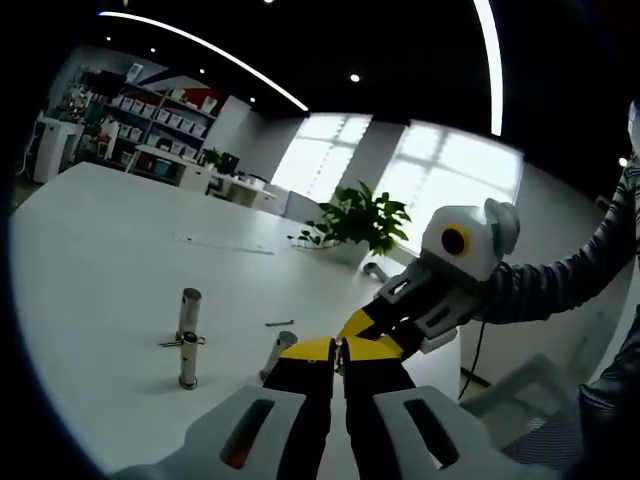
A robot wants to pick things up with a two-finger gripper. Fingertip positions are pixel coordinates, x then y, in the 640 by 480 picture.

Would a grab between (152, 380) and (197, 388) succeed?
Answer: No

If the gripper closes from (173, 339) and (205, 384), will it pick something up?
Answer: Yes

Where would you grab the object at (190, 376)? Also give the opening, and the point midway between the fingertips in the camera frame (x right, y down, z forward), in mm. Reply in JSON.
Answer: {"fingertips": [[168, 356], [208, 366]], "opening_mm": 36, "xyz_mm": [-116, 93, 120]}

